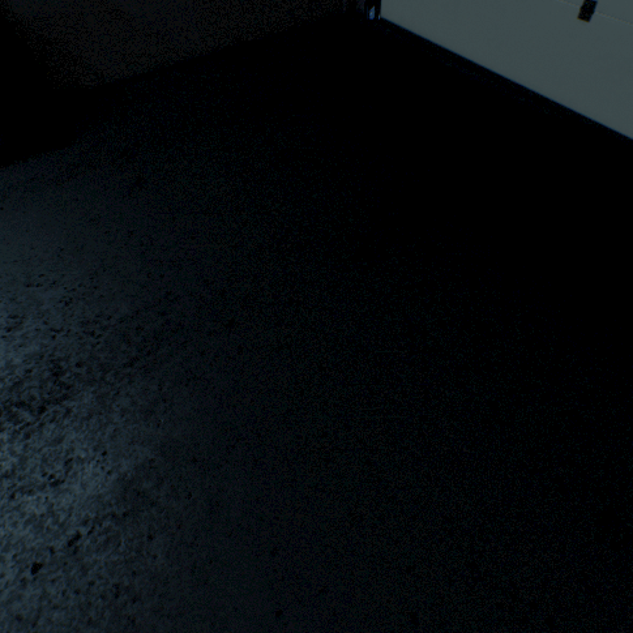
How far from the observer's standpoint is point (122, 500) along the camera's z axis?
128cm

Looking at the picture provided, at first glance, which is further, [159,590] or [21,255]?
[21,255]

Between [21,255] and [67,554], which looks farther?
[21,255]

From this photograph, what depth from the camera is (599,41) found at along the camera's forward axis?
1.94 metres

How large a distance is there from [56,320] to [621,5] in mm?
2831

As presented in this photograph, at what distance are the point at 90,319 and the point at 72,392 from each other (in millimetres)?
305

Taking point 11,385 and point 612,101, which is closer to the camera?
point 11,385

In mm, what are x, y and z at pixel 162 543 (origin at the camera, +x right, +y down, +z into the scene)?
(-424, 617, 1218)

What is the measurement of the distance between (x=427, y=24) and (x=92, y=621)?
3494 millimetres

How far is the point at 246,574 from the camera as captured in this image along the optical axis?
1.17 meters

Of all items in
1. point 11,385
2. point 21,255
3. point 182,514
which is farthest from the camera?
point 21,255

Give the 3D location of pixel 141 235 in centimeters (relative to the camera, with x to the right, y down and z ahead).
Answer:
(-80, -38, 189)

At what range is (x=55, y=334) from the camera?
1615mm

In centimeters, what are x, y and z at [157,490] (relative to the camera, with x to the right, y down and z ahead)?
(-47, 51, 129)

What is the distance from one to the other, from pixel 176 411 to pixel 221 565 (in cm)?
47

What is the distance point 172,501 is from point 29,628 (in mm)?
413

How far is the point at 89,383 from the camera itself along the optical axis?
1497mm

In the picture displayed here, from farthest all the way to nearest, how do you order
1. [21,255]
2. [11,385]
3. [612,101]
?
[612,101] → [21,255] → [11,385]

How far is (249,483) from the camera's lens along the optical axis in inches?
50.9

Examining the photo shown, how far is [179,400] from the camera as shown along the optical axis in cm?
145

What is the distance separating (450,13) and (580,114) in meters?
1.09

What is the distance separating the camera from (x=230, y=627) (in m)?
1.11

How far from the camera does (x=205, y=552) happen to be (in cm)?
120
